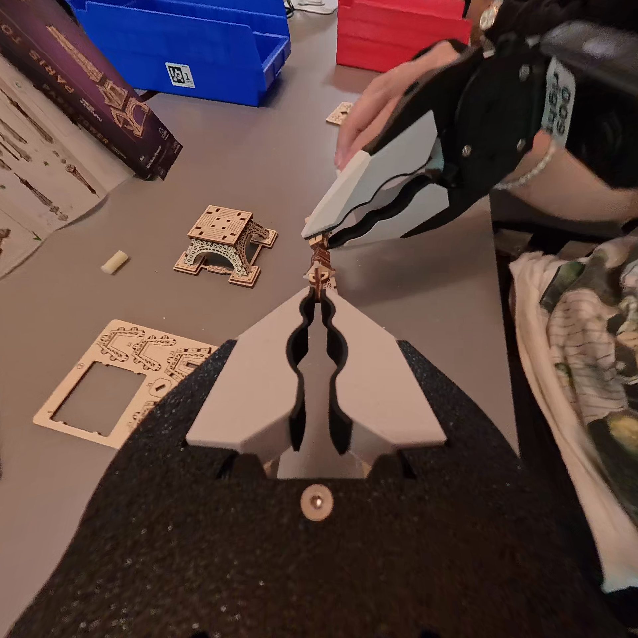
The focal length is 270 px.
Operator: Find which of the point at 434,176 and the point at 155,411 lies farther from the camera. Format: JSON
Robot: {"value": "point at 434,176"}
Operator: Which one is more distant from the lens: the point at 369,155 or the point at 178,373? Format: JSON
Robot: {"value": "point at 178,373"}
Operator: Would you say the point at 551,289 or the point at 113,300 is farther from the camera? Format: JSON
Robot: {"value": "point at 551,289"}
